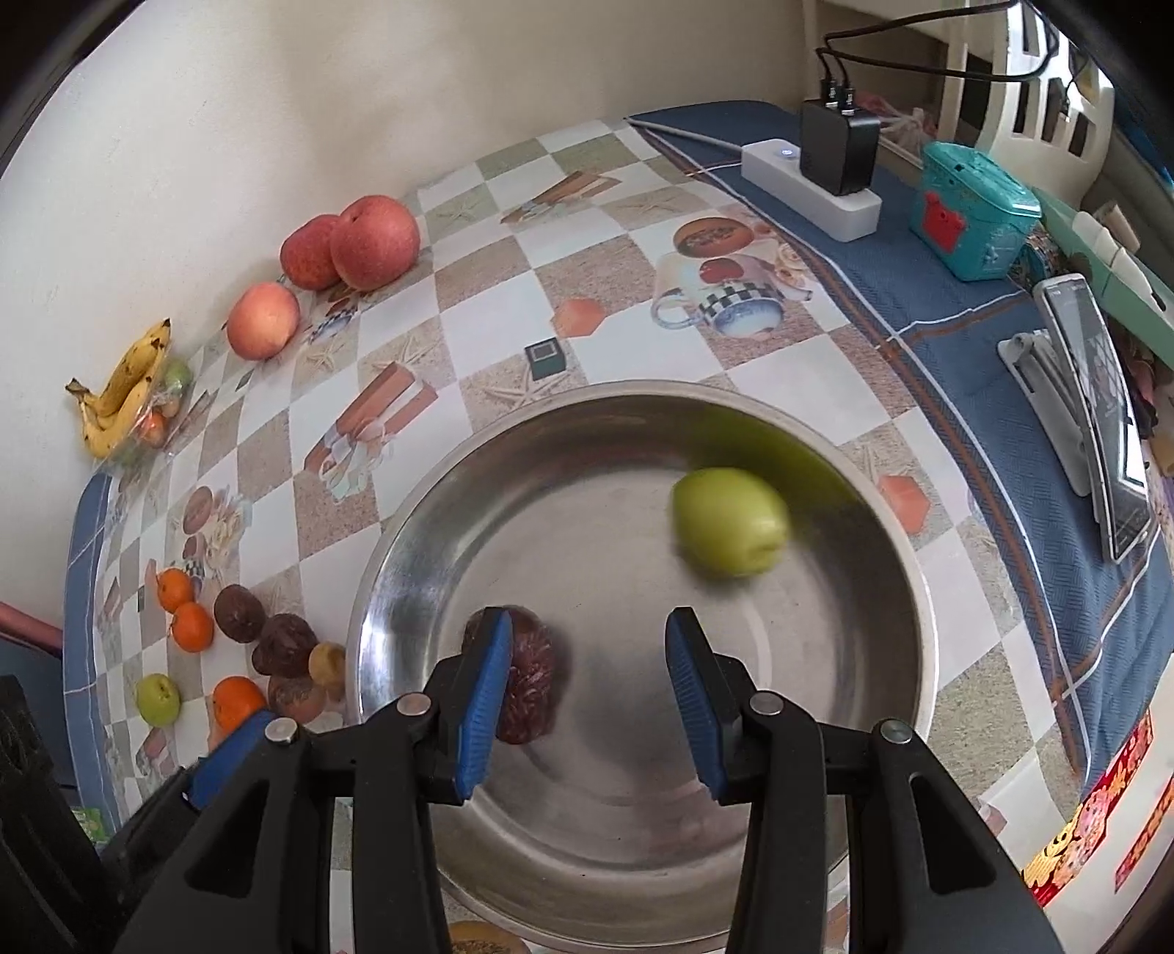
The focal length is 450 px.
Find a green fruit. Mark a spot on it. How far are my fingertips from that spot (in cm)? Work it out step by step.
Where the fingertips would meet: pixel (589, 628), depth ≈ 12.9 cm
Green fruit: pixel (731, 523), depth ≈ 15.6 cm
Forward = object depth - fingertip depth = 15.6 - 12.9 = 2.7 cm
Right of the fingertips ≈ 5.1 cm
Down from the fingertips ≈ -3.0 cm
Straight-line distance = √(forward² + right² + down²) = √(2.7² + 5.1² + (-3.0)²) = 6.5 cm
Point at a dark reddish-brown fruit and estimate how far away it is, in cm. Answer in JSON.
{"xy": [530, 687], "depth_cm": 15.3}
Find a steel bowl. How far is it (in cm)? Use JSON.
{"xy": [844, 705], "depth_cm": 14.6}
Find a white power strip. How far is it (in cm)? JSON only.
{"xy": [806, 188], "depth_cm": 23.1}
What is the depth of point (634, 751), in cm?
16.3
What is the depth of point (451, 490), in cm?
19.3
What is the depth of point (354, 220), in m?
0.268
